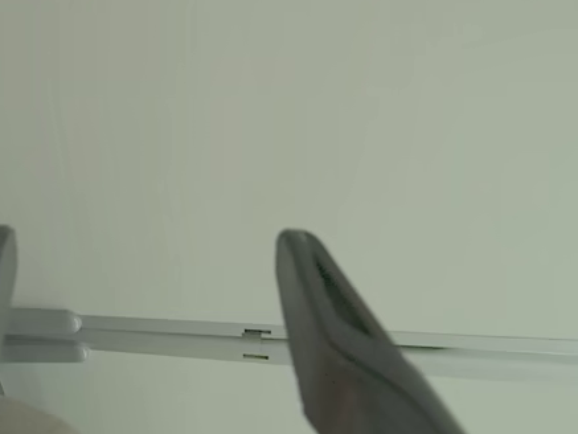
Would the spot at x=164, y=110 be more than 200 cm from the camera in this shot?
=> no
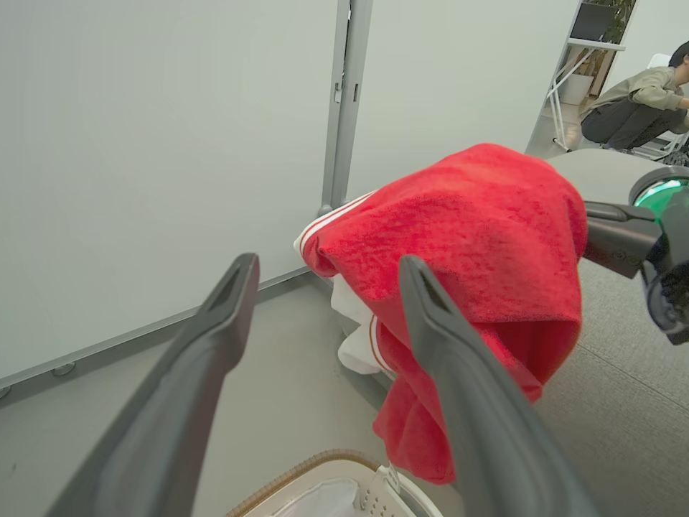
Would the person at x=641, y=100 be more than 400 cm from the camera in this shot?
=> no
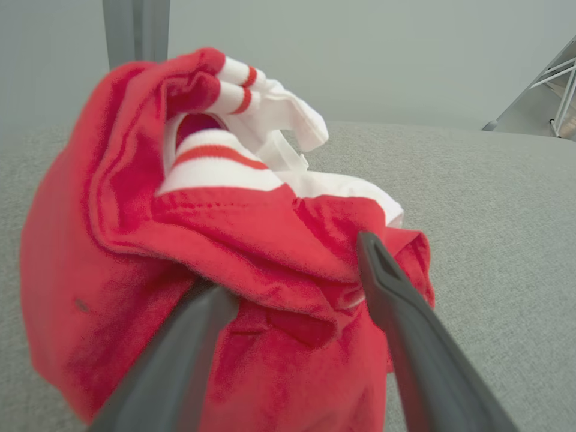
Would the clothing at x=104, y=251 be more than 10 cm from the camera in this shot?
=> no
